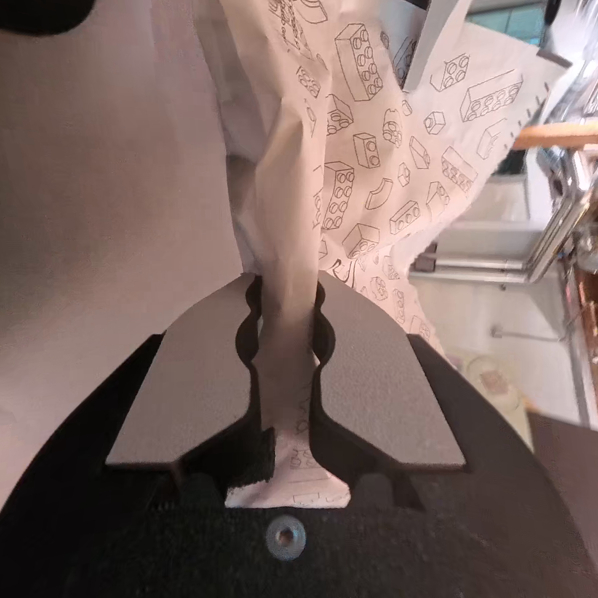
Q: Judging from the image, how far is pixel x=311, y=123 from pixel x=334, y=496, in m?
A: 0.138 m.
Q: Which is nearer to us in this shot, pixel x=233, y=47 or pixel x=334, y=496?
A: Pixel x=233, y=47.
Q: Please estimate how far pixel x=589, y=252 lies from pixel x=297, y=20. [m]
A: 5.156 m.
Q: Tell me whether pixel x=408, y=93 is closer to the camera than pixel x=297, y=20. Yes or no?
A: No.
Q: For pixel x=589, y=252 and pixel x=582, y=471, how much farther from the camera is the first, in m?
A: 3.586 m.
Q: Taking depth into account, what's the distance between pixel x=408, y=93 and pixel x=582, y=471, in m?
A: 0.532 m.
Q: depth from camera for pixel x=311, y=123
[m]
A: 0.106 m.
